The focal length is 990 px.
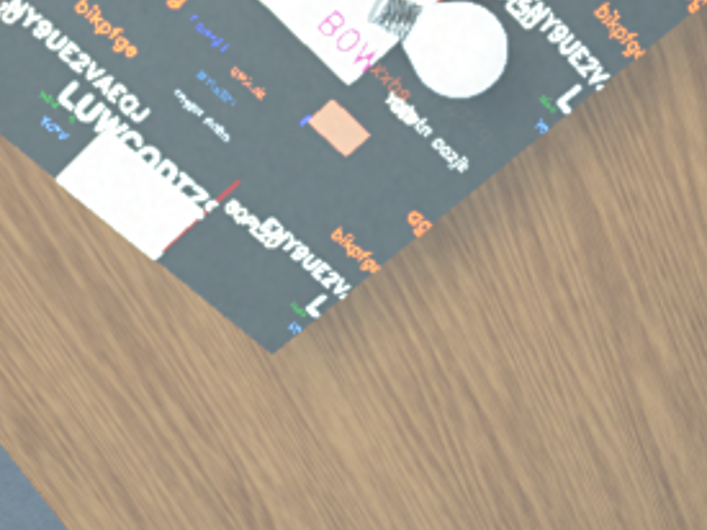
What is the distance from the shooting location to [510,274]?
371 millimetres

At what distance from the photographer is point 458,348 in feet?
1.27

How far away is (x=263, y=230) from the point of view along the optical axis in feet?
1.06

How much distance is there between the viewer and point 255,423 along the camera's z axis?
40.4cm

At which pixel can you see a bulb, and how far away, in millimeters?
(446, 42), 267 millimeters

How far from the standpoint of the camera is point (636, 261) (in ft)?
1.22

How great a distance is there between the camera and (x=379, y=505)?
430 millimetres

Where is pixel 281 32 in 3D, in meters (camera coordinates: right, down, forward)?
(-0.021, -0.069, 0.288)

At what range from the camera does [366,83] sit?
0.30 meters

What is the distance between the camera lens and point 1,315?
1.218 feet
